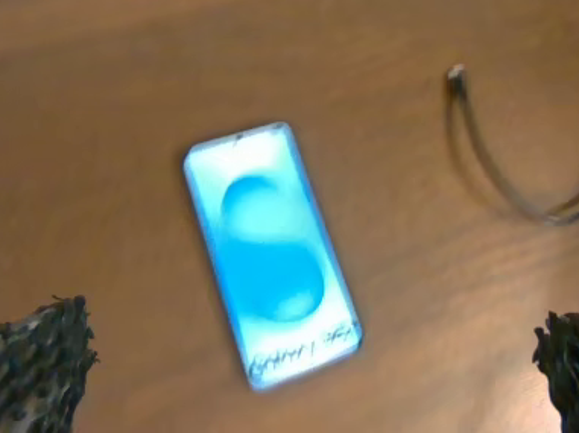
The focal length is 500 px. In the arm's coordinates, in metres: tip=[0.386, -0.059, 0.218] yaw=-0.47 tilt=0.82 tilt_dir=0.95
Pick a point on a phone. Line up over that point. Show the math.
Phone: pixel (292, 319)
Where the gripper would land: (268, 338)
Error right in the picture ≈ 0.014 m
Error up in the picture ≈ 0.012 m
Picture right, in the arm's axes = (cos(yaw), sin(yaw)) = (cos(-0.47), sin(-0.47)) = (0.892, -0.453)
Picture up, in the arm's axes = (-sin(yaw), cos(yaw)) = (0.453, 0.892)
Move = error right × picture right + error up × picture up = 0.014 × (0.892, -0.453) + 0.012 × (0.453, 0.892) = (0.018, 0.004) m
New position = tip + move = (0.386, -0.059) + (0.018, 0.004) = (0.404, -0.055) m
Length of the move = √(0.018² + 0.004²) = 0.018 m
Lined up before moving (within 0.02 m)? 0.018 < 0.02, so yes
